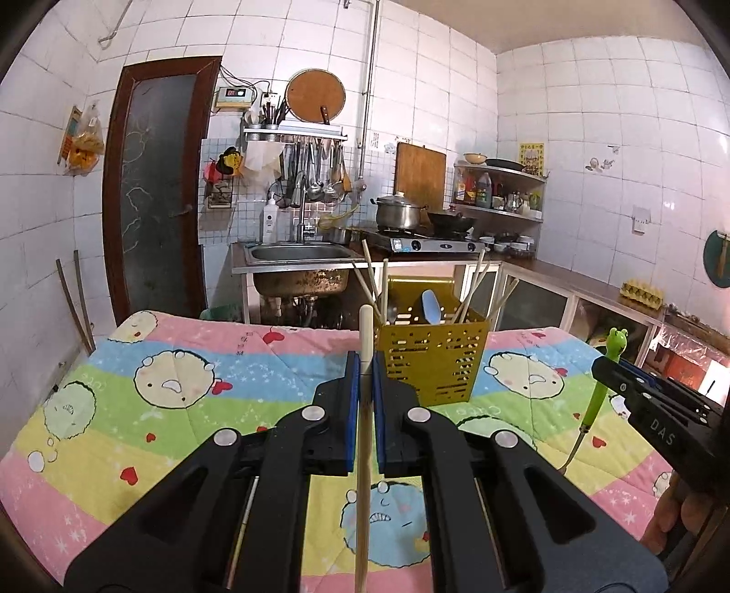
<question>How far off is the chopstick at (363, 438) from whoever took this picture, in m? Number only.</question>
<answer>0.10</answer>
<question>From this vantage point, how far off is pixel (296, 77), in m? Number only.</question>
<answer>1.27</answer>
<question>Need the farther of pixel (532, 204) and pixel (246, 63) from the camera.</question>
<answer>pixel (532, 204)</answer>
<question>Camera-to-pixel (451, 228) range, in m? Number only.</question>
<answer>1.61</answer>
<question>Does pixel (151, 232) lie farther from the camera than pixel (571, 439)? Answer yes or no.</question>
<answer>yes</answer>
